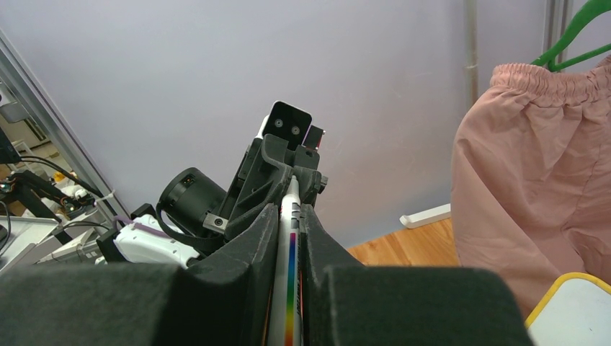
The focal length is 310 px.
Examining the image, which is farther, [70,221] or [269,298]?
[70,221]

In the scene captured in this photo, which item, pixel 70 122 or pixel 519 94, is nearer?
pixel 519 94

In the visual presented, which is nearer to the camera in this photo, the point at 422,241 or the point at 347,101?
the point at 347,101

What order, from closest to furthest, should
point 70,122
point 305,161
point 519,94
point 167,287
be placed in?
point 167,287 → point 305,161 → point 519,94 → point 70,122

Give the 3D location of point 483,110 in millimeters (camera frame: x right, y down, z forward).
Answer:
(204, -68, 345)

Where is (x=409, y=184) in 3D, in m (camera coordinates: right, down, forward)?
(0.270, 0.035, 0.781)

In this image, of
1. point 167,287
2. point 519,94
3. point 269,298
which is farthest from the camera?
point 519,94

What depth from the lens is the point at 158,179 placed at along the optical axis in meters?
0.668

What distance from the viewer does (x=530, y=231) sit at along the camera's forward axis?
45.4 centimetres

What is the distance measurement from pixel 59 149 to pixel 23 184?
0.674 m

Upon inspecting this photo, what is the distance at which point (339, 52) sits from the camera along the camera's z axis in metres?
0.615

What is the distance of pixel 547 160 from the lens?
0.389 meters

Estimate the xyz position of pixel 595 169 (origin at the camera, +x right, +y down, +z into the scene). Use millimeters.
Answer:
(404, -2, 423)

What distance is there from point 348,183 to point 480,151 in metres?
0.405

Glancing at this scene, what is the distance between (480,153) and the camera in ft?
1.187

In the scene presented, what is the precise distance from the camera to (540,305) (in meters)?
0.331

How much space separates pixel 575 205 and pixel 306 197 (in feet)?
1.674

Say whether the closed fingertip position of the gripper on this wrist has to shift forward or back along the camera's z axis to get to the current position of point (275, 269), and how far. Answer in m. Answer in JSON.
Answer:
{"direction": "back", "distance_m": 0.043}

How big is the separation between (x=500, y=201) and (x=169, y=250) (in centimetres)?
43.2

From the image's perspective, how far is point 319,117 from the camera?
0.667m

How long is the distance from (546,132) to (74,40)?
736 millimetres

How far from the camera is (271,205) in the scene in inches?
5.46

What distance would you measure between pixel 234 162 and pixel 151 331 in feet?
2.178

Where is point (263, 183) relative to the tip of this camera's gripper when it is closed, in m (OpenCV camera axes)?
(-0.024, -0.010, 0.091)

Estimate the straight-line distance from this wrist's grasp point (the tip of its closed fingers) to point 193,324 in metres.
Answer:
0.108

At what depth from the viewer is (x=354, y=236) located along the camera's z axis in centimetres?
80.7

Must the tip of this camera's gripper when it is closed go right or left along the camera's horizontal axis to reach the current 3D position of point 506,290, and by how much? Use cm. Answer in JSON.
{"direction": "right", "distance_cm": 2.8}
